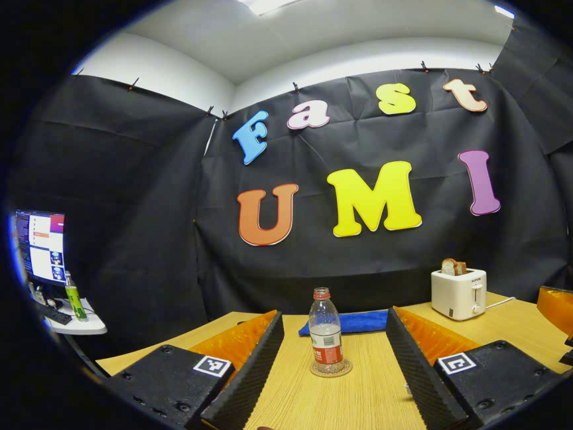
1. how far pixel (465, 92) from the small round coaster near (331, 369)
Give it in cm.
130.0 centimetres
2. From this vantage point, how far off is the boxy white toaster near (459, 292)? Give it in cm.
35.7 centimetres
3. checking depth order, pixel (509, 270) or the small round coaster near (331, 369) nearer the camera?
the small round coaster near (331, 369)
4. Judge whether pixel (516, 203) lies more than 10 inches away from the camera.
yes
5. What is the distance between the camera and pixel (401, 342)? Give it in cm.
8.7 centimetres
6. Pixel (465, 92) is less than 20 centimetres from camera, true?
no
